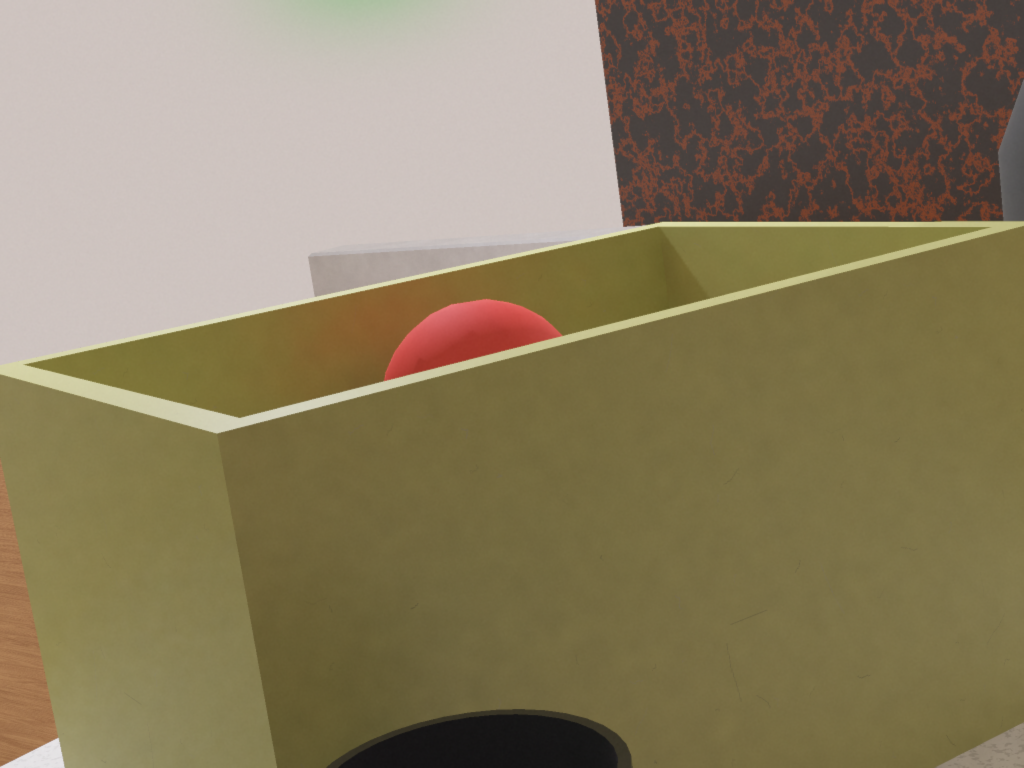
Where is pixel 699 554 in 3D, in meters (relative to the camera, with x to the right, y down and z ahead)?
(0.054, 0.049, 0.461)

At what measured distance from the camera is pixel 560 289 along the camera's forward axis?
658 millimetres

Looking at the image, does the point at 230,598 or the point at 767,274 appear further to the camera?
the point at 767,274

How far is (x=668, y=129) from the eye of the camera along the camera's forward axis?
582.2cm

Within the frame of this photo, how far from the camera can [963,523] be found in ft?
1.719

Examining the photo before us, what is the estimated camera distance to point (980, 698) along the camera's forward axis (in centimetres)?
53.6

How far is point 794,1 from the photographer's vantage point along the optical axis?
203.59 inches

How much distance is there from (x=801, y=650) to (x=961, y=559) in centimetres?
7.4

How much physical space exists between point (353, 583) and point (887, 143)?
15.785ft

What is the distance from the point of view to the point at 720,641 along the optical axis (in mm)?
469

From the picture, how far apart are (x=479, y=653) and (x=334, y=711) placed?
4.4 cm

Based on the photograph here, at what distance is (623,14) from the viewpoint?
5.885m

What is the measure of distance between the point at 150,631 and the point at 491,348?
0.157 meters

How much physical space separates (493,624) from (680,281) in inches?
11.38

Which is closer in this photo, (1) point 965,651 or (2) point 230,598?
(2) point 230,598

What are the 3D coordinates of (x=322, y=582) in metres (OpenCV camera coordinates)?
(-0.047, 0.049, 0.393)

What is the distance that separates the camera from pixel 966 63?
15.316 feet

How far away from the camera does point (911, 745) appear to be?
51.9 centimetres

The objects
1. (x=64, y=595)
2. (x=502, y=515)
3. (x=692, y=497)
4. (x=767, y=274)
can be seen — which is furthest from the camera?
(x=767, y=274)

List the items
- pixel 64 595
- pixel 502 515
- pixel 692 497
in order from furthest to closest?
pixel 64 595 → pixel 692 497 → pixel 502 515

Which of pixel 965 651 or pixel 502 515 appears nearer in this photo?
pixel 502 515

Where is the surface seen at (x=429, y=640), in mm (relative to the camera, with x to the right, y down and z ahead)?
(-21, 67, 412)

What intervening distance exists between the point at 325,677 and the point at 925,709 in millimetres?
223
